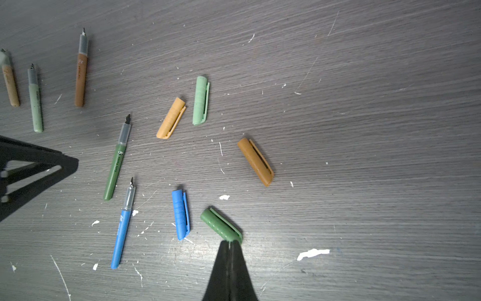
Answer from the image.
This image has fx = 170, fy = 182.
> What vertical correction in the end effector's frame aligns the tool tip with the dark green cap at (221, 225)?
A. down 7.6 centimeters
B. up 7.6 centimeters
A. down 7.6 centimeters
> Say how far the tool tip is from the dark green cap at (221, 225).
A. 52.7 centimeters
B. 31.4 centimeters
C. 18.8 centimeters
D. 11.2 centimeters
D. 11.2 centimeters
